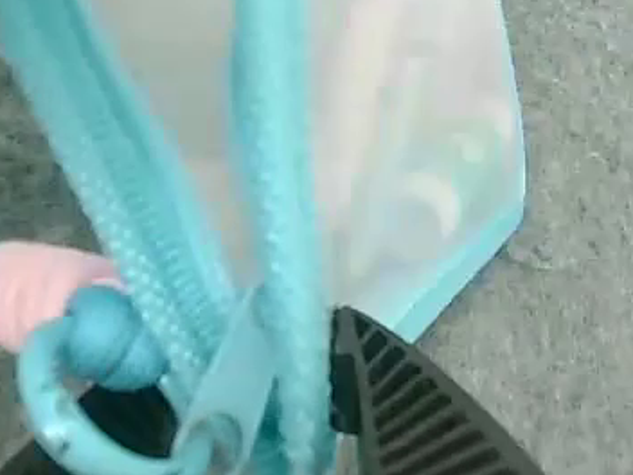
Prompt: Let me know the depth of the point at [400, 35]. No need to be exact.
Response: 26 cm

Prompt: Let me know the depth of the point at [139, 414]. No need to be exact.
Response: 10 cm

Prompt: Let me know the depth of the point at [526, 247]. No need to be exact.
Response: 28 cm

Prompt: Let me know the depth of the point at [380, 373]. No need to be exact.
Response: 12 cm

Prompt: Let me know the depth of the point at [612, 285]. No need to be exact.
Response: 29 cm

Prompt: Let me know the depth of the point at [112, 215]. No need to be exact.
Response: 9 cm

